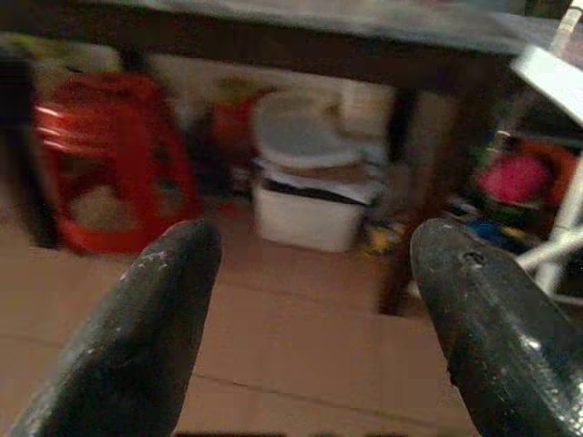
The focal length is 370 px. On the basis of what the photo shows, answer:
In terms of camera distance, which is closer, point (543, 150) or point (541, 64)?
point (541, 64)

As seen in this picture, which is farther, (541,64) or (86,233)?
(86,233)

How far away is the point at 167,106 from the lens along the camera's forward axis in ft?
3.00

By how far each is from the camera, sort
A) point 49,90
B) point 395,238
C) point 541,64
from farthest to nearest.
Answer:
point 395,238 → point 49,90 → point 541,64

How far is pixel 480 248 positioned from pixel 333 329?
861mm

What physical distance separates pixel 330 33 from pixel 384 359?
690mm

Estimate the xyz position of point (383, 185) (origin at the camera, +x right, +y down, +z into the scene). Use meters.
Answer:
(0.231, -0.085, 0.964)

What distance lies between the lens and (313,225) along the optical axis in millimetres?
1008

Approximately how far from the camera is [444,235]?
89 mm

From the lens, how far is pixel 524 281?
67 mm

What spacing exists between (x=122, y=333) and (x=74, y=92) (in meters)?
0.97

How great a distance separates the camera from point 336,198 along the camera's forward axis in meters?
0.94

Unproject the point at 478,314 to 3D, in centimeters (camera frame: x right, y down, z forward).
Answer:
(3.4, 1.8, 6.8)

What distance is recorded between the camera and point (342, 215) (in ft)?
3.16

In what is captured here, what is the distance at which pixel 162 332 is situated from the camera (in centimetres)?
6.3

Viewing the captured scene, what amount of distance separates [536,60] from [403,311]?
64.0cm

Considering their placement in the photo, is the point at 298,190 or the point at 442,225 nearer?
the point at 442,225

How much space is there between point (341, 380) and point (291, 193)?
1.493 ft

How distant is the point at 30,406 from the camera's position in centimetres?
5.6

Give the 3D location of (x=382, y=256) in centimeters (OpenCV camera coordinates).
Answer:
(25.0, 10.9, 106.8)

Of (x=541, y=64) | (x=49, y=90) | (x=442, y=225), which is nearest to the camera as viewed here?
(x=442, y=225)

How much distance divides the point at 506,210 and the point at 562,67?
558 millimetres

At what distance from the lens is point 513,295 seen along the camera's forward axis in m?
0.07
